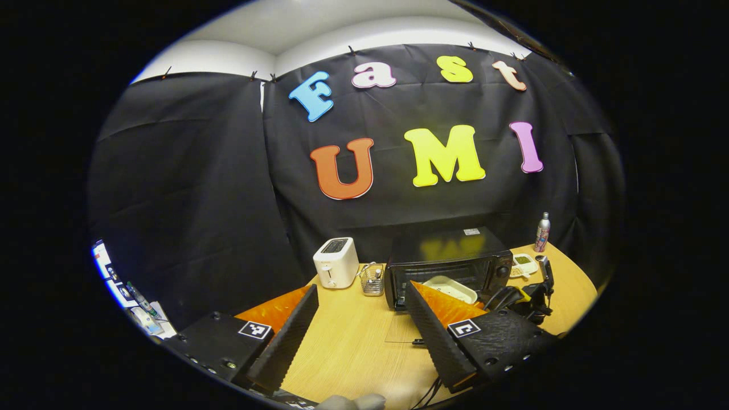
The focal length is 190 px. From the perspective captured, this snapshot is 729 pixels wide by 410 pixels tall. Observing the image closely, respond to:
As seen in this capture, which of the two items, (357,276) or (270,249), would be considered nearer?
(357,276)

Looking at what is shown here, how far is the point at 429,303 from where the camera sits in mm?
102

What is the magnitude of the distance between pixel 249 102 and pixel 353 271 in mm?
1065

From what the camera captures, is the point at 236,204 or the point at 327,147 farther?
the point at 327,147

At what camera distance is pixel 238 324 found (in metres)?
0.059

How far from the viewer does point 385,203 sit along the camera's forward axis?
29.95 inches

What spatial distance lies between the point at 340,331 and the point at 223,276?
53.1 cm

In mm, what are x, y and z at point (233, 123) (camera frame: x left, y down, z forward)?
(604, -452, 602)

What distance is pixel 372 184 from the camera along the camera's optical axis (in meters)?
0.770

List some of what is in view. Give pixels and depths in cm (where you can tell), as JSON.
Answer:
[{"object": "electric oven", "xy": [447, 259], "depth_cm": 37.0}, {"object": "bottle", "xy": [542, 232]}, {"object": "white dish", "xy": [450, 288]}, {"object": "white toaster", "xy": [336, 269], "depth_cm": 55.7}, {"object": "compartment tray", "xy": [523, 265]}, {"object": "small wire basket", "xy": [372, 281]}]

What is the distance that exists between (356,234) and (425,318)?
2.347ft

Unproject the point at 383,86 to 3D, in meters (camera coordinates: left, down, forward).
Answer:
(-0.101, -0.673, 0.694)

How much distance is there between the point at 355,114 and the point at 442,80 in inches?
19.39

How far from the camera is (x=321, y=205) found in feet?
2.680

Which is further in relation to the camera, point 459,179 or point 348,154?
point 348,154

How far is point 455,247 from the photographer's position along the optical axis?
0.419 metres

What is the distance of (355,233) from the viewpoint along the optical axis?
802mm

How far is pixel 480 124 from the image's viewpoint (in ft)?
2.034
